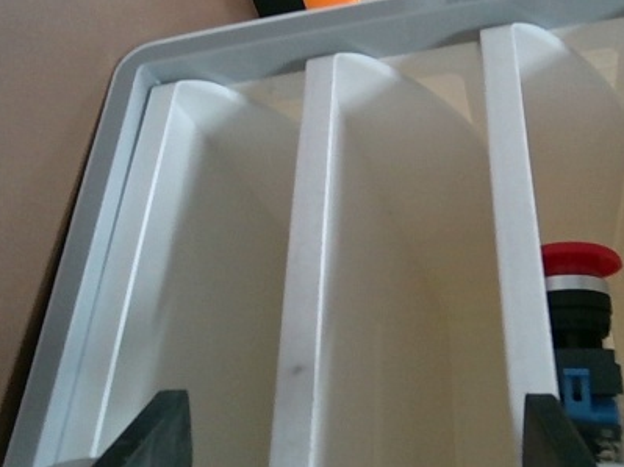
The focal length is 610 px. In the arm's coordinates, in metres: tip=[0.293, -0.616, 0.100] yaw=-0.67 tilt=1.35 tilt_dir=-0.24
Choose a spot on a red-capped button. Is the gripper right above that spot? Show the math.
Red-capped button: at (577, 319)
Going straight down, the gripper lands at: (356, 429)
Gap right in the image ≈ 0.055 m
Gap up in the image ≈ 0.034 m
Image right, in the arm's axes = (cos(yaw), sin(yaw)) = (cos(-0.67), sin(-0.67)) = (0.784, -0.621)
Image up, in the arm's axes = (-sin(yaw), cos(yaw)) = (0.621, 0.784)
Move = gap right × image right + gap up × image up = 0.055 × (0.784, -0.621) + 0.034 × (0.621, 0.784) = (0.064, -0.007) m
Target = tip + move = (0.293, -0.616) + (0.064, -0.007) = (0.357, -0.623) m
Length of the move = √(0.064² + (-0.007)²) = 0.064 m
Lined up (within 0.02 m)? 0.064 ≥ 0.02, so no
